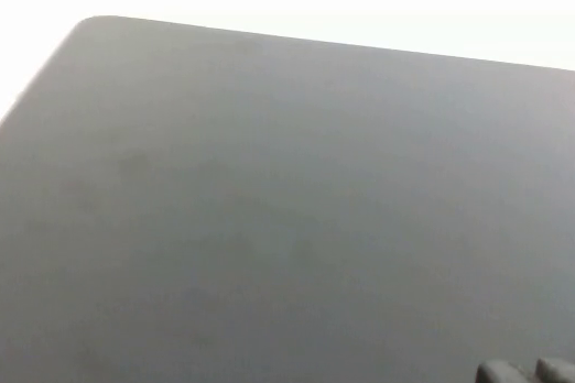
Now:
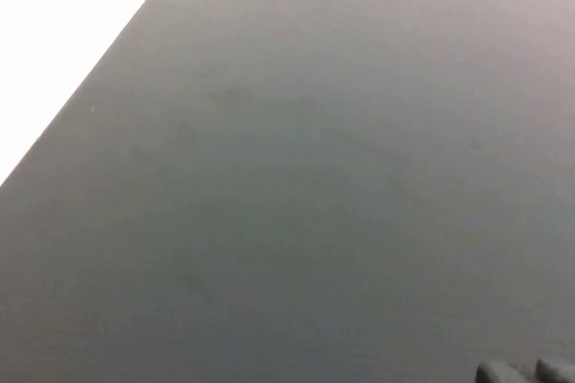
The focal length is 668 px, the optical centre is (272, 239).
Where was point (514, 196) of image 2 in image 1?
[416, 268]
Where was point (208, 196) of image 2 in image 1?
[110, 280]
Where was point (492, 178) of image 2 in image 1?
[395, 250]
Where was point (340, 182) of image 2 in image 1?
[247, 259]
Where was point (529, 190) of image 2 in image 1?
[429, 262]
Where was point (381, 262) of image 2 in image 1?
[286, 345]
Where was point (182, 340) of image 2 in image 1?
out of view
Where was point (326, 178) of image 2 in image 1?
[232, 256]
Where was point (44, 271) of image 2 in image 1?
out of view
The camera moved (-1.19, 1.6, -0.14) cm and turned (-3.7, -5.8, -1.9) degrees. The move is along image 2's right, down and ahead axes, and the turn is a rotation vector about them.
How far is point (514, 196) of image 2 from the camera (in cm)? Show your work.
In image 1: (416, 268)
Lens distortion: small
With the camera's turn undone = (416, 268) rotated by (3.7, 5.8, 1.9) degrees = (488, 231)
Disparity in y = 231 − 196 = 35 px
Pixels from centre = 231 − 239 = -8 px
Depth = (focal length × move down − pixels from centre × move ahead) / disparity = (668 × 1.6 − (-8) × (-0.14)) / 35 = (1068.8 − 1.12) / 35 = 1067.68 / 35 = 30.5 cm
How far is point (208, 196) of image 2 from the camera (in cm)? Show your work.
In image 1: (110, 280)
Lens distortion: small
With the camera's turn undone = (110, 280) rotated by (3.7, 5.8, 1.9) degrees = (180, 232)
Disparity in y = 232 − 196 = 36 px
Pixels from centre = 232 − 239 = -7 px
Depth = (focal length × move down − pixels from centre × move ahead) / disparity = (668 × 1.6 − (-7) × (-0.14)) / 36 = (1068.8 − 0.98) / 36 = 1067.82 / 36 = 29.7 cm
